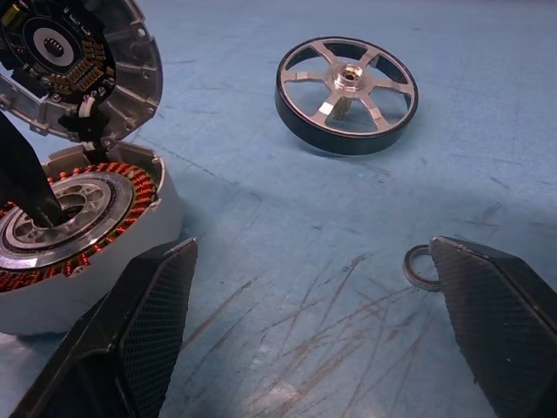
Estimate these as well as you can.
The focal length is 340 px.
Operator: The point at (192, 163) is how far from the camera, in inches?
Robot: I'd estimate 8.4 inches.
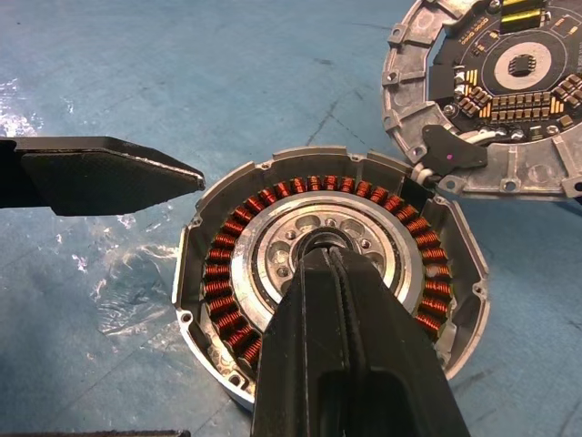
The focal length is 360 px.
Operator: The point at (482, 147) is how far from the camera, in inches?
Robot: I'd estimate 4.6 inches.
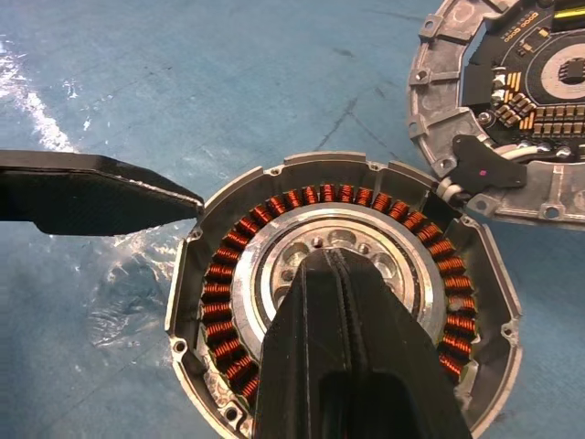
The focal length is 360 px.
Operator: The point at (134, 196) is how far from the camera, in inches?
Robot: I'd estimate 4.2 inches.
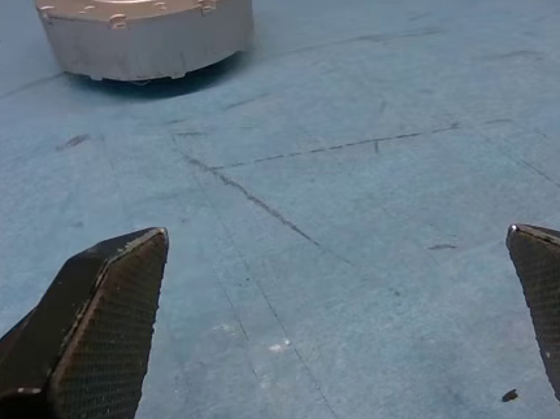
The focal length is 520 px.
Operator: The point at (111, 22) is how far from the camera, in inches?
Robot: I'd estimate 7.8 inches.
